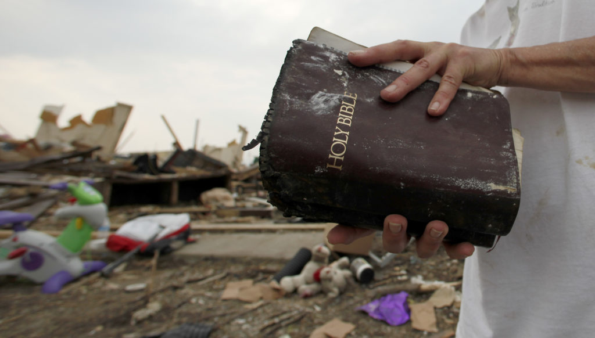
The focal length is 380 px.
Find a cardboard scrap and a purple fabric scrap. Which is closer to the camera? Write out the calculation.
Cardboard scrap: at (250, 291), depth ≈ 158.9 cm
Purple fabric scrap: at (389, 309), depth ≈ 137.2 cm
Compare the depths: 137.2 < 158.9
Answer: purple fabric scrap
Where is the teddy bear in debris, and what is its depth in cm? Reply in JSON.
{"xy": [307, 272], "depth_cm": 162.5}
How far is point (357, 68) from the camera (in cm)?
59.1
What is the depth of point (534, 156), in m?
0.619
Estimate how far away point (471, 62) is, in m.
0.597
